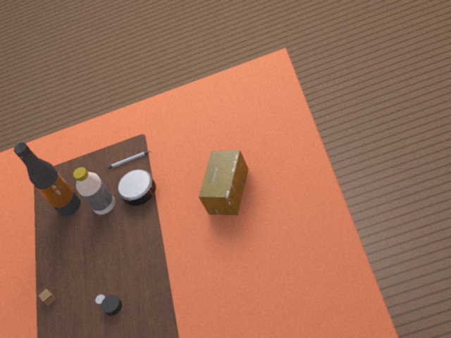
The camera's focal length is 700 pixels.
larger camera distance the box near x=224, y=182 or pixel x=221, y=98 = pixel x=221, y=98
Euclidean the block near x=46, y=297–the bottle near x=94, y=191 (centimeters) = 25
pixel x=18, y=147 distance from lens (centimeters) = 151
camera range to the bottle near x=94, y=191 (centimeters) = 157
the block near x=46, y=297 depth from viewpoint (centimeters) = 151
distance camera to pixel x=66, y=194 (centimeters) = 162
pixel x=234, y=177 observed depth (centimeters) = 150
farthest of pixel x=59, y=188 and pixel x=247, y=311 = pixel x=59, y=188
